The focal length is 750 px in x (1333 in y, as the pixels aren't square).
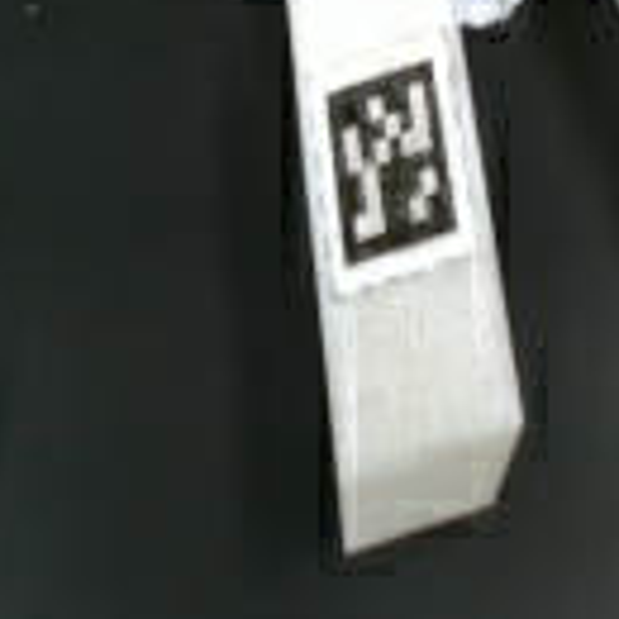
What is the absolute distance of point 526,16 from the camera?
0.562 feet

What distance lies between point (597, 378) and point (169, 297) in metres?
0.090

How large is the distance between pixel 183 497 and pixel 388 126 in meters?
0.060

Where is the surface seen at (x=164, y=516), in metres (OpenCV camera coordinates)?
(-0.029, 0.024, 0.153)

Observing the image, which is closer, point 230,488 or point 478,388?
point 478,388

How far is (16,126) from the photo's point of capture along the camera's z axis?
0.574ft

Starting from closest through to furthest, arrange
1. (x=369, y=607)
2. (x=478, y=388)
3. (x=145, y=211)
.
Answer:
1. (x=478, y=388)
2. (x=369, y=607)
3. (x=145, y=211)

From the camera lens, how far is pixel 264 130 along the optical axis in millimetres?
170

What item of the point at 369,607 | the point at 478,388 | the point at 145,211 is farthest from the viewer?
the point at 145,211

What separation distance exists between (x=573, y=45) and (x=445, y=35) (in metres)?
0.048

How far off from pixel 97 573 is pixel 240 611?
0.029 m

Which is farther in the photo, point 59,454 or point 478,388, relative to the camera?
point 59,454

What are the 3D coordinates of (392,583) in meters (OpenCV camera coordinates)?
(0.016, 0.030, 0.146)

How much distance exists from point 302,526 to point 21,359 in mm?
64

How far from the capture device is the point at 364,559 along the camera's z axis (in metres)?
0.148

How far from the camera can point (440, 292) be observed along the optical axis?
0.126 meters

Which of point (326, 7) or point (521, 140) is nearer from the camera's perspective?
point (326, 7)

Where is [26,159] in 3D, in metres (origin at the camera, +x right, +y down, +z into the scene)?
(-0.064, -0.019, 0.173)

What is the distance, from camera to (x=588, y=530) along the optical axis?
14.6 cm

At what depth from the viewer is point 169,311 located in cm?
16.2

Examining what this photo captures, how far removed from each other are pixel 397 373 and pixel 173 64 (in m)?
0.079

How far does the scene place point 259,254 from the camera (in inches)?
6.44

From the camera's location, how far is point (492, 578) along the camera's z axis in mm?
145
